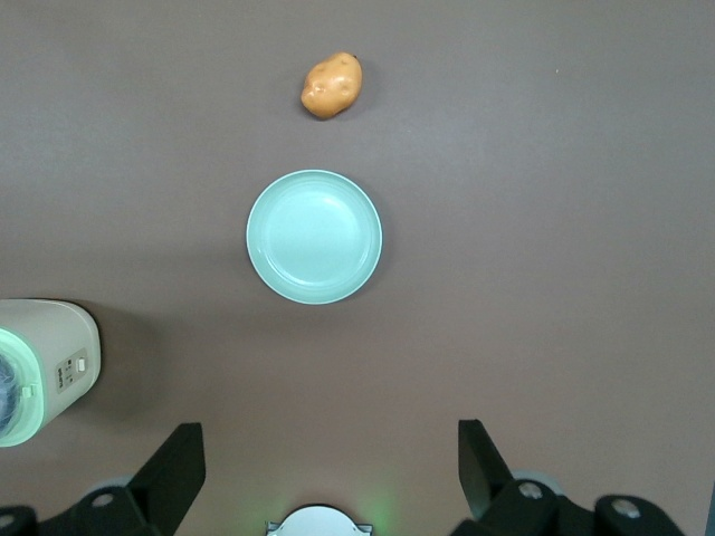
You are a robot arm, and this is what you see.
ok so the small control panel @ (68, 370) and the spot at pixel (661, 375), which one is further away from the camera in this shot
The spot at pixel (661, 375) is farther.

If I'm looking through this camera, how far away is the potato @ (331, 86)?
About 56.6 centimeters.

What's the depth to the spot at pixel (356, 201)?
Close to 63.4 centimeters.

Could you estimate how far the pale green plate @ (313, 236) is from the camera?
It's about 65.0 centimeters away.

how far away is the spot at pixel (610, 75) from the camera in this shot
Estimated at 61.8 centimeters.

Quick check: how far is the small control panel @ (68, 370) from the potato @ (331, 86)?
52.8 centimeters or so.

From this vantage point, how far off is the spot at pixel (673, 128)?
I'd say 63.3 centimeters.

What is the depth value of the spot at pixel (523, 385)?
Looks like 70.5 centimeters.

